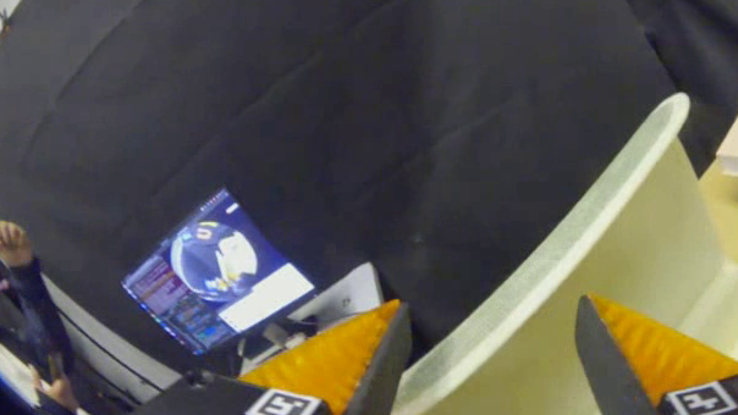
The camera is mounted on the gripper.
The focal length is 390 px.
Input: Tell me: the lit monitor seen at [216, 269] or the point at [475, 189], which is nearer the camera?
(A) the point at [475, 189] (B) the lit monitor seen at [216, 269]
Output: (B)
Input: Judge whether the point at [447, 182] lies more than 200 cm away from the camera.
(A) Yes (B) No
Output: (B)
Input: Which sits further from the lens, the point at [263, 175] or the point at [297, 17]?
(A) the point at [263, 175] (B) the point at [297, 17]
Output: (A)
